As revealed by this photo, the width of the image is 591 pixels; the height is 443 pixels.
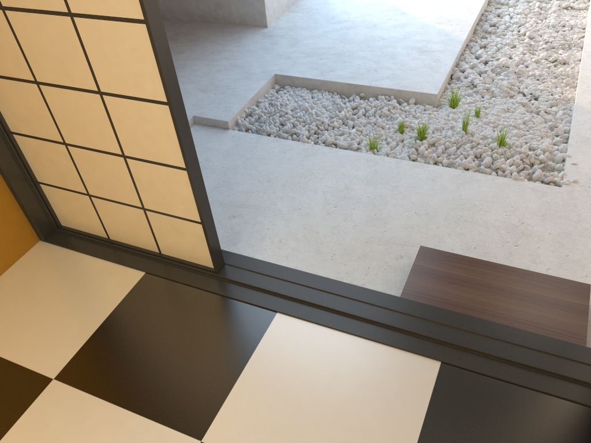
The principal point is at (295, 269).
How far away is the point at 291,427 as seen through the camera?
172 cm

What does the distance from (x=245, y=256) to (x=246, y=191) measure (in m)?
0.70

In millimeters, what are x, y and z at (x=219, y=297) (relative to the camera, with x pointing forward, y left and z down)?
(2157, 324, 117)

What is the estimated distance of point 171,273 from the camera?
2.27 metres

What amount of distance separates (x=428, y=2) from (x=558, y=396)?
396cm

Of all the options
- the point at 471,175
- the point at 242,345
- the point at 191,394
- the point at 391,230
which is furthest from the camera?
the point at 471,175

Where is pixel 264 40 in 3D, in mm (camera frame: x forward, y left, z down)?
(4206, 260, -1896)

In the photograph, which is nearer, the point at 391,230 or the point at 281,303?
the point at 281,303

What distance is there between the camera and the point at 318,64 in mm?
3807

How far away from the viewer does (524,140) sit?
119 inches

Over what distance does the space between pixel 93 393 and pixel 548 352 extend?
1653 mm

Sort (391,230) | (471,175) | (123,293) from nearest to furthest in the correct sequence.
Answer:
(123,293)
(391,230)
(471,175)

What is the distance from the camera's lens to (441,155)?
9.88 feet

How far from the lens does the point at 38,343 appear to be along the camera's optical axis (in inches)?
81.1

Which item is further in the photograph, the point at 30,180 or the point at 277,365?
the point at 30,180

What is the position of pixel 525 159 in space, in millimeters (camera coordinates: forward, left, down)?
(2868, -1294, -620)

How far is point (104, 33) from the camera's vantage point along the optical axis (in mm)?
1589

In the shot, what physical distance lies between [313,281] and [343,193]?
2.63ft

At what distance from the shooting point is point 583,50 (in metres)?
3.75

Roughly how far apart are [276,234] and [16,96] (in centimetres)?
127

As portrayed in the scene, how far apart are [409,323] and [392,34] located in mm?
2998

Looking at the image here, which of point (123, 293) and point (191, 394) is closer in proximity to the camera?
point (191, 394)

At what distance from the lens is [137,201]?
2135 millimetres
